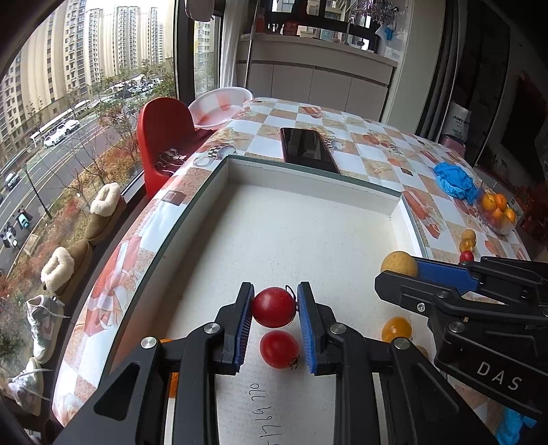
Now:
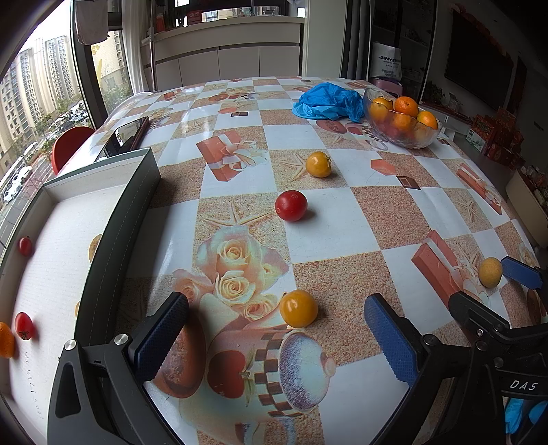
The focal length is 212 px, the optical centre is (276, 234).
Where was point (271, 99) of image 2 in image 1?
[415, 161]
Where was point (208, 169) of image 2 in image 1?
[422, 224]
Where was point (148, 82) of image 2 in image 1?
[237, 77]
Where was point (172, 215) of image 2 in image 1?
hidden
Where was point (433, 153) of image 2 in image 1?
[506, 238]
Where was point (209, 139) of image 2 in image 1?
[404, 192]
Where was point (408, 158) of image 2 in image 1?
[497, 241]
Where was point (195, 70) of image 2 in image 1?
[287, 81]
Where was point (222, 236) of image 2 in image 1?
hidden
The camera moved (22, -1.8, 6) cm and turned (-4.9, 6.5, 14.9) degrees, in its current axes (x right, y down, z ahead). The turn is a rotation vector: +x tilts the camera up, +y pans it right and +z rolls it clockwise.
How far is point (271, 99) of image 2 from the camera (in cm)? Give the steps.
In image 1: (415, 161)
Lens distortion: too large to triangulate
Depth ≈ 33.0 cm
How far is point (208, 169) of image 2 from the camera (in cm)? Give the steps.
In image 1: (422, 224)
Lens distortion: too large to triangulate
Depth ≈ 19.0 cm
